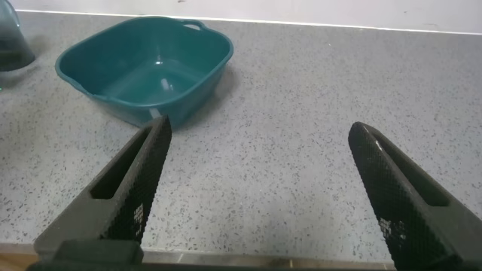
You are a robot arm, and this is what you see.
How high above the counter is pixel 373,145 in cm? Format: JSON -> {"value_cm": 18.2}
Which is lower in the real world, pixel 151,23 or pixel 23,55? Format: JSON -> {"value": "pixel 23,55"}
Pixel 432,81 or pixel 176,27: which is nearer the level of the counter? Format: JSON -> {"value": "pixel 432,81"}
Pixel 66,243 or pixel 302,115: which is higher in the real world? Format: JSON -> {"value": "pixel 66,243"}
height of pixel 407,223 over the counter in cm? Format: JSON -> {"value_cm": 18.3}
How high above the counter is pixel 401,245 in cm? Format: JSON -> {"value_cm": 17.5}
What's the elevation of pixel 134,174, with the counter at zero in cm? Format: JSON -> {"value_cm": 18.6}
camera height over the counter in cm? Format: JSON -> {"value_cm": 25.8}
